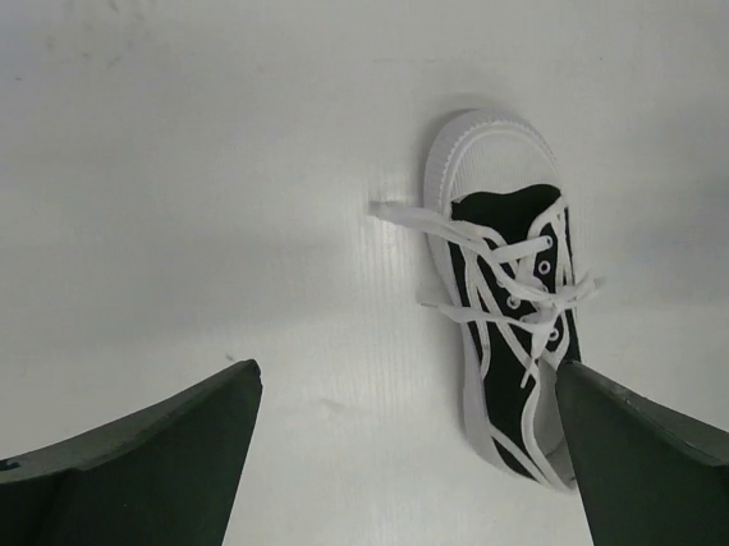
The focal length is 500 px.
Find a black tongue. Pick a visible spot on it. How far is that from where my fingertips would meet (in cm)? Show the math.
Where the fingertips would meet: at (407, 373), depth ≈ 14.9 cm
Black tongue: at (509, 214), depth ≈ 30.7 cm
Forward = object depth - fingertip depth = 30.7 - 14.9 = 15.8 cm
Right of the fingertips ≈ 6.1 cm
Down from the fingertips ≈ -7.9 cm
Total distance = sqrt(forward^2 + right^2 + down^2) = sqrt(15.8^2 + 6.1^2 + (-7.9)^2) = 18.7 cm
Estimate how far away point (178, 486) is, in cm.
9.9
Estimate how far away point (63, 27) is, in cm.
25.6
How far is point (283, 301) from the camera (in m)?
0.32
